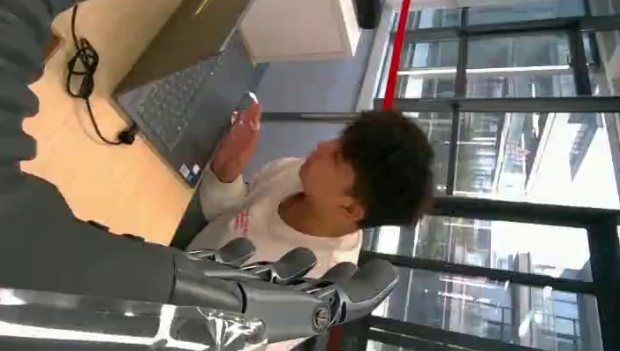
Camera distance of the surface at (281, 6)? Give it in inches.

32.1

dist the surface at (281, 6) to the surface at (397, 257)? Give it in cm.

336.6

